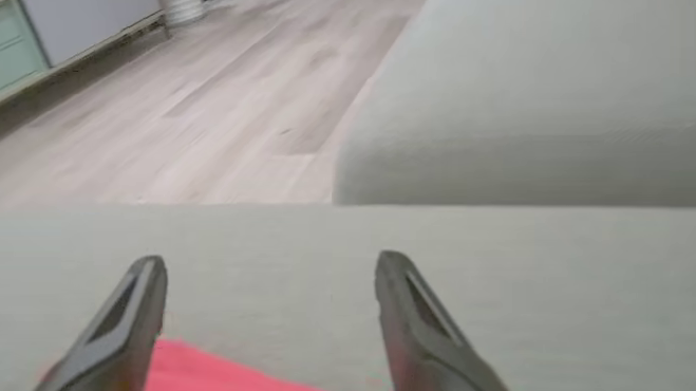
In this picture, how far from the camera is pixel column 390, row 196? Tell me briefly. Somewhere near 22.7 inches.
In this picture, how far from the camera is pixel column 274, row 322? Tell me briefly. Somewhere near 11.2 inches.
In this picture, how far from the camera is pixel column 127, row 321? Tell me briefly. Somewhere near 3.3 inches.
